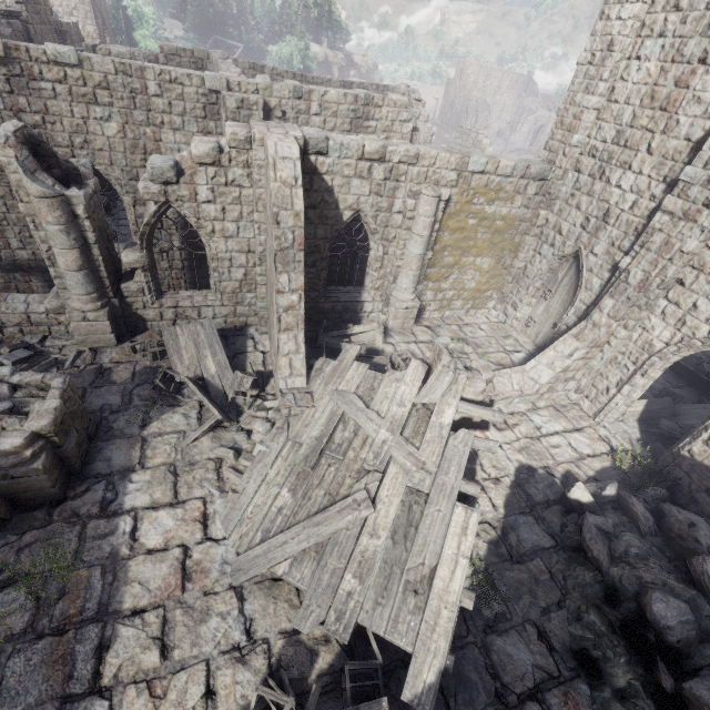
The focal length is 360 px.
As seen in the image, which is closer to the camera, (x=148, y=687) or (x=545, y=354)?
(x=148, y=687)

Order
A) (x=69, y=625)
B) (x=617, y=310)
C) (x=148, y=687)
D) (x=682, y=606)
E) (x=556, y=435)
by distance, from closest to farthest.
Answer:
(x=148, y=687)
(x=69, y=625)
(x=682, y=606)
(x=617, y=310)
(x=556, y=435)

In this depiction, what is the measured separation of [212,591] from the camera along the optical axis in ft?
21.4

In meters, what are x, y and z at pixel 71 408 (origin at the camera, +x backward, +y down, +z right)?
(-7.48, 1.13, -5.98)

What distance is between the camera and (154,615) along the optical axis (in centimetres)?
612

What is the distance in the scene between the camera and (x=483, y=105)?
68562mm

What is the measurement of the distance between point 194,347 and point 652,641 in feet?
39.3

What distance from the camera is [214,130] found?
39.1 feet

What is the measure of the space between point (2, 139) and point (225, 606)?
34.7 feet

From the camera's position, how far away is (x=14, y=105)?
397 inches

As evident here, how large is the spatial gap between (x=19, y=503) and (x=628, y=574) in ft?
40.5

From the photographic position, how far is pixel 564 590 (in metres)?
7.41

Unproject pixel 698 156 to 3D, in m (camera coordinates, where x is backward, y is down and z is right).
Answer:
(-8.29, -4.62, 8.02)

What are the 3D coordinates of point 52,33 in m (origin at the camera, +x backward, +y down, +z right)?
(-21.48, -19.44, -18.30)

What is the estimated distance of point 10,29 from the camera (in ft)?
56.3

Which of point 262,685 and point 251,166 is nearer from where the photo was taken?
point 262,685

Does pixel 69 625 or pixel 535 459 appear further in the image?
pixel 535 459

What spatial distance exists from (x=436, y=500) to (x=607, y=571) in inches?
158

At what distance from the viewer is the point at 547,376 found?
11.2 meters

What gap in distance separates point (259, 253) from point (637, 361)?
11.6 m

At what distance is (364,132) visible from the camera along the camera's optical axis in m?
13.4

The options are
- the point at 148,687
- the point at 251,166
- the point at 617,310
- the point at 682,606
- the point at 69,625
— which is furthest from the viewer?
the point at 617,310

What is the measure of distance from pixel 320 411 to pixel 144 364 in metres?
5.72
